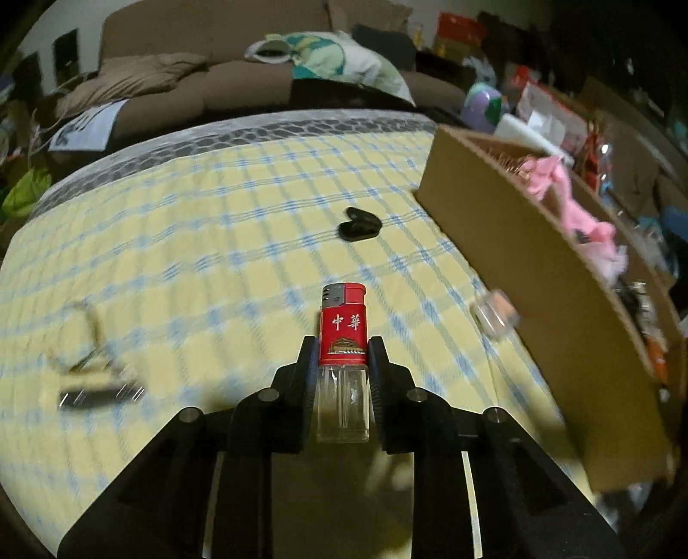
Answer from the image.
- How much more distant from the viewpoint is the surface at <357, 189> than the surface at <154, 297>? [mm] No need to be exact.
= 112
- How much more distant from the viewpoint is the surface at <218, 253> than the surface at <306, 460>? [mm] No need to be exact.
= 73
- How much more distant from the viewpoint is the surface at <311, 185> than the surface at <564, 289>? [mm] No need to be exact.
= 124
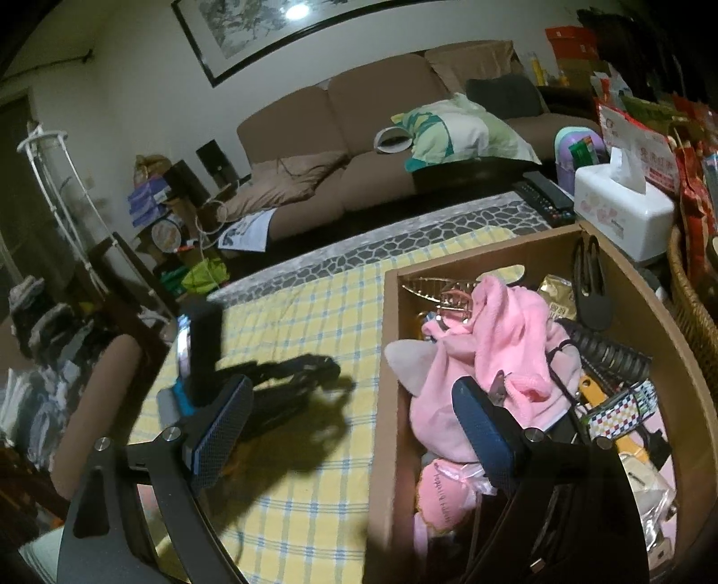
- How much more distant from the viewpoint is the surface at <294, 70> than the surface at <273, 434>? [mm] No need to be exact.
= 917
- How much more distant from the viewpoint is the surface at <305, 86> than the surface at <435, 161>? [mm] No need to be exact.
= 478
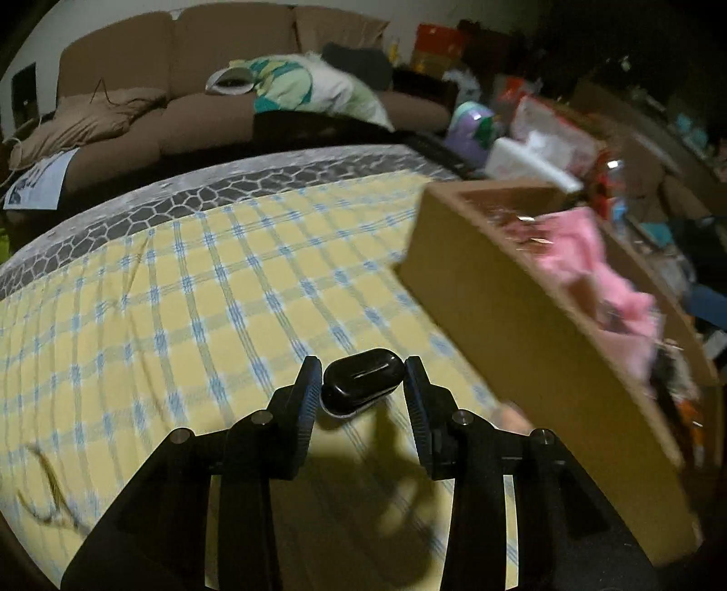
- How much more distant from the viewpoint is the surface at <329, 158> than the surface at <433, 521>? [mm] No need to be exact.
= 280
- How much more distant from the viewpoint is the surface at <296, 70> than the surface at <554, 115>? [mm] No need to be exact.
= 280
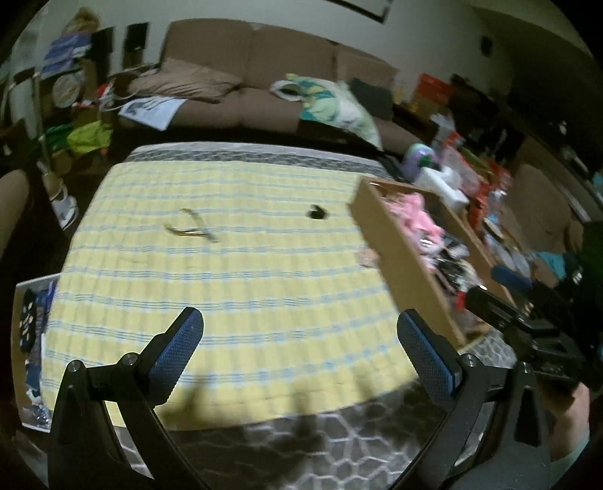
- How much more distant from the viewpoint is the surface at <435, 100> than the surface at <198, 192>? [mm] No need to be exact.
= 1221
- How much more distant from the viewpoint is the surface at <425, 122> than the surface at <234, 414>? [mm] No need to be exact.
= 1163
